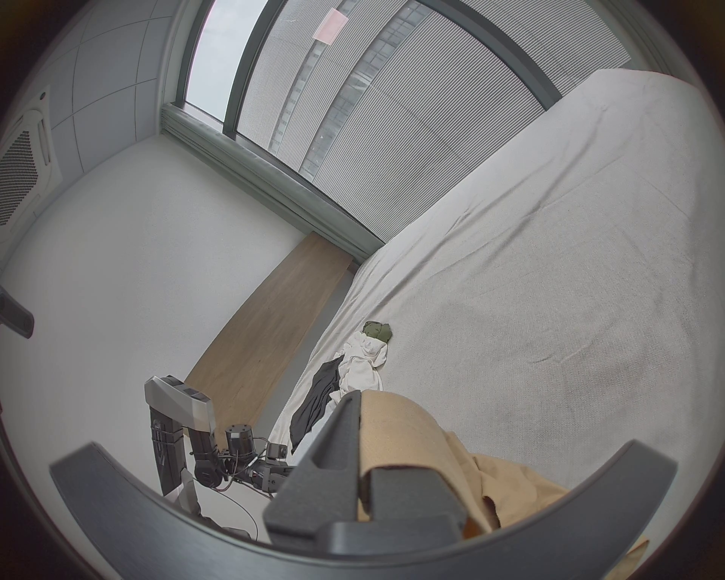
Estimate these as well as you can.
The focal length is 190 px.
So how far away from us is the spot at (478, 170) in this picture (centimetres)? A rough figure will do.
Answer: 72 centimeters
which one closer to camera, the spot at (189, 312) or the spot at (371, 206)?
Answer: the spot at (189, 312)
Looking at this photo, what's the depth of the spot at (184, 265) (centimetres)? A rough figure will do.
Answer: 91 centimeters
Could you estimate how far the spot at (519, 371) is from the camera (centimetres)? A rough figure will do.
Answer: 20 centimeters
